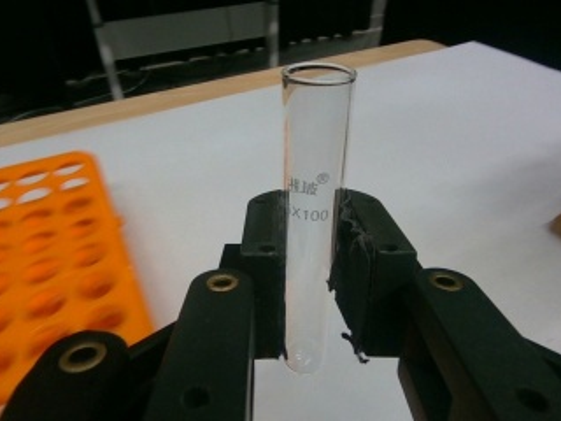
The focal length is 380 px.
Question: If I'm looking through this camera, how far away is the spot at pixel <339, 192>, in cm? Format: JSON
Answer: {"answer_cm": 8.0}

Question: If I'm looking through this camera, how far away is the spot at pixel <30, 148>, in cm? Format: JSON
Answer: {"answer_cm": 35.8}

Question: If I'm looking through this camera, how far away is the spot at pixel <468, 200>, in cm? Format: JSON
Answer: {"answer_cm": 30.6}

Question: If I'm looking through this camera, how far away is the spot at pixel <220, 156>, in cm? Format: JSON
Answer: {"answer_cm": 35.0}

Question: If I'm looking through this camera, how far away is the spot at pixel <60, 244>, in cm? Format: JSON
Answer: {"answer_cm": 20.0}

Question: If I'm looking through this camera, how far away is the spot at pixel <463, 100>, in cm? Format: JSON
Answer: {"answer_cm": 44.5}

